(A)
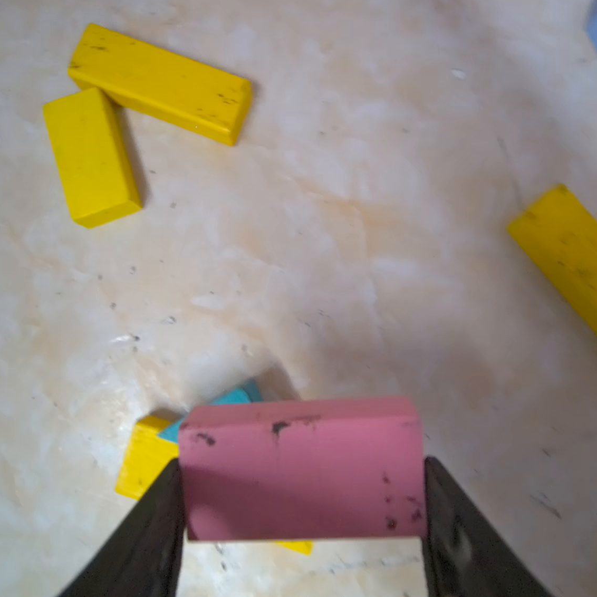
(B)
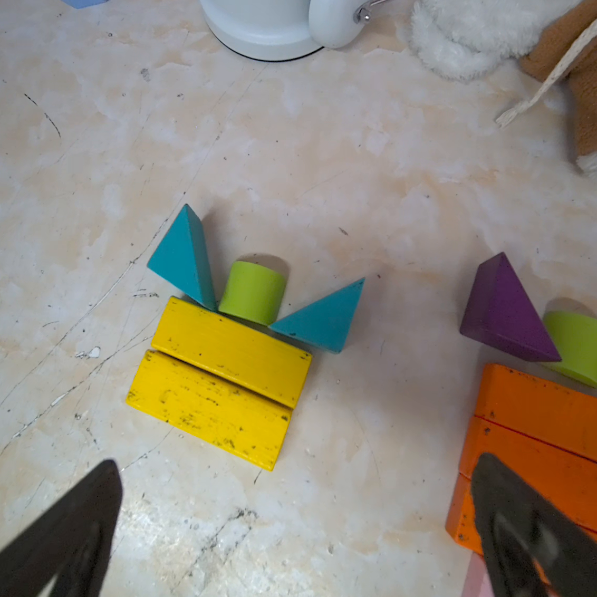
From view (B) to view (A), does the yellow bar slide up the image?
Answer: Yes.
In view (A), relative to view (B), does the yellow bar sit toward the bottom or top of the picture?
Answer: Top.
